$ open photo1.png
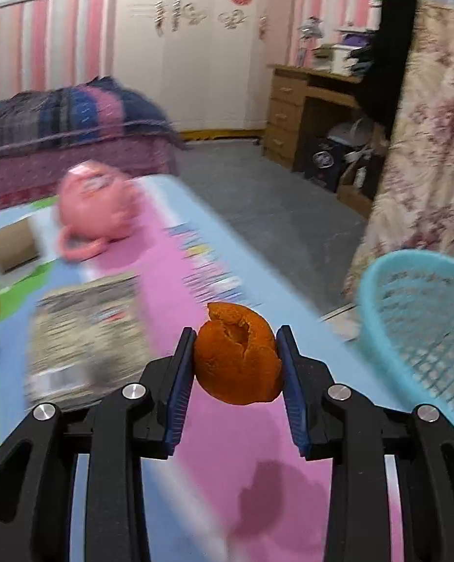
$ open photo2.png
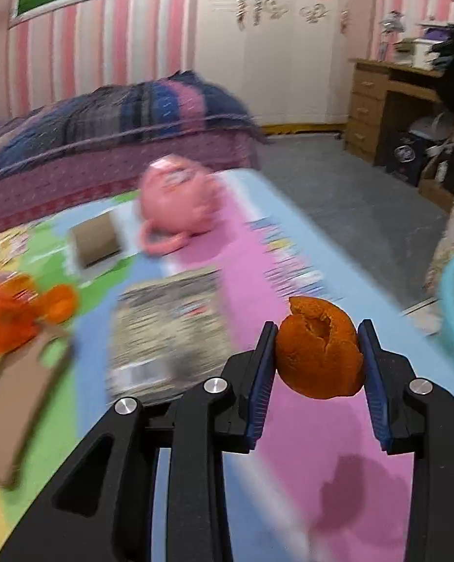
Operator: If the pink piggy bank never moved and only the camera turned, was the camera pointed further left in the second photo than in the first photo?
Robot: yes
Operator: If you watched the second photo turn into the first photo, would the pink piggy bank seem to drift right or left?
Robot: left
